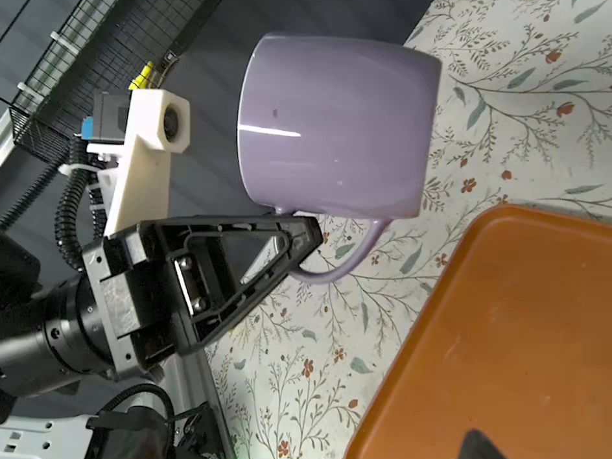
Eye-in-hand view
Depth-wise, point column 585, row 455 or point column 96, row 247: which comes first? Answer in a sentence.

Looking at point column 585, row 455 and point column 96, row 247, what sits nearer the lens is point column 96, row 247.

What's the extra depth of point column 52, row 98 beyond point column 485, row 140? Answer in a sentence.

Depth-wise, point column 52, row 98 exceeds point column 485, row 140 by 13.1 cm.

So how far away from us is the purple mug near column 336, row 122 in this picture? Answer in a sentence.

The depth of the purple mug near column 336, row 122 is 18.4 cm.

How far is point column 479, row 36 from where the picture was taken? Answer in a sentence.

The estimated depth of point column 479, row 36 from the camera is 53.7 cm.

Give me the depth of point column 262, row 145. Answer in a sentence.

The depth of point column 262, row 145 is 19.5 cm.

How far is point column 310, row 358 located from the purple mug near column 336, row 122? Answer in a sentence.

From point column 310, row 358 to the purple mug near column 336, row 122 it is 35.3 cm.

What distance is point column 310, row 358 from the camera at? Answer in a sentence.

The image puts point column 310, row 358 at a depth of 48.9 cm.

